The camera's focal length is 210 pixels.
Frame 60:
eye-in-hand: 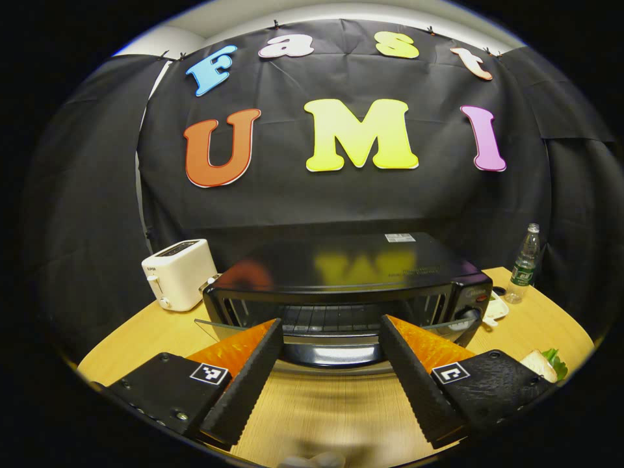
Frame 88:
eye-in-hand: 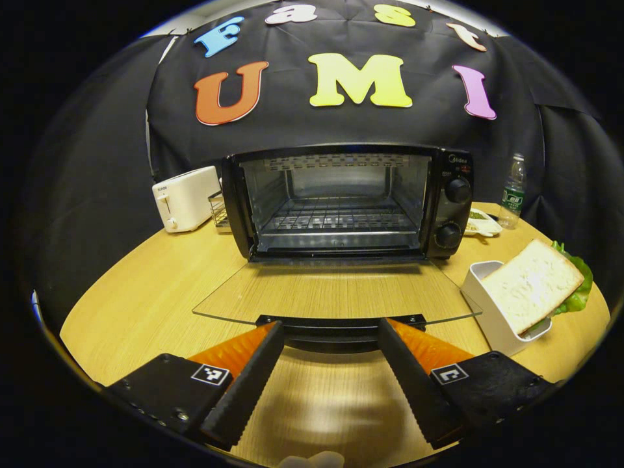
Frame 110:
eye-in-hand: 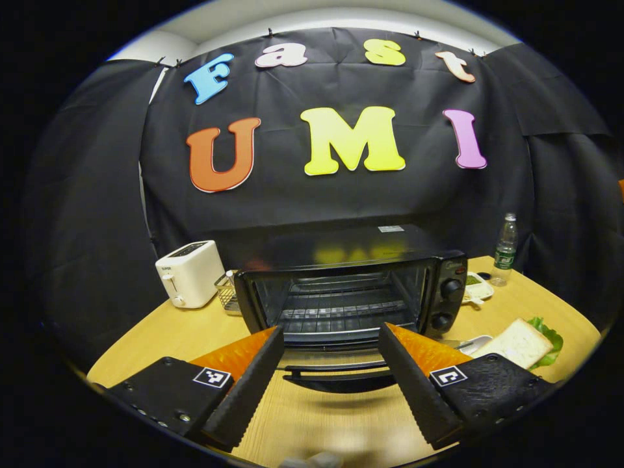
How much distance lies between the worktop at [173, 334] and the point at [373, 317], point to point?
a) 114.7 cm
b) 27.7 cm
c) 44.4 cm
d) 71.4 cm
c
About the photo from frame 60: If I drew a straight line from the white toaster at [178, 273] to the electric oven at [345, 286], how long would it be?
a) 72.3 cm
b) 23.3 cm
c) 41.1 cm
c
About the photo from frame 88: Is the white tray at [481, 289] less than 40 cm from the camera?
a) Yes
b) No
a
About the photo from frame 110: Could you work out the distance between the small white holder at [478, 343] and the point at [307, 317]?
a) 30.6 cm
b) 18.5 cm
a
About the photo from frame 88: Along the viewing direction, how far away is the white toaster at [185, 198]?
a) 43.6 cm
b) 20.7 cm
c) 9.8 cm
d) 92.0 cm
a
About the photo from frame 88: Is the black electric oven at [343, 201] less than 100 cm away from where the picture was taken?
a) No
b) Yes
b
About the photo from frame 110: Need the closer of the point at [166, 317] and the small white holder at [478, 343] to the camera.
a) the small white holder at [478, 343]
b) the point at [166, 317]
a
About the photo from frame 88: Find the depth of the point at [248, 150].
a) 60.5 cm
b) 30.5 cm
a
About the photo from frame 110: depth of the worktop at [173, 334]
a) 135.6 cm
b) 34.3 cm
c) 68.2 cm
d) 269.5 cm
b
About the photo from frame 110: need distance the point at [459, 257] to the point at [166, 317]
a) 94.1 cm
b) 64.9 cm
b
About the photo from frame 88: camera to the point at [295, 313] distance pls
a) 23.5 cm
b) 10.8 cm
a
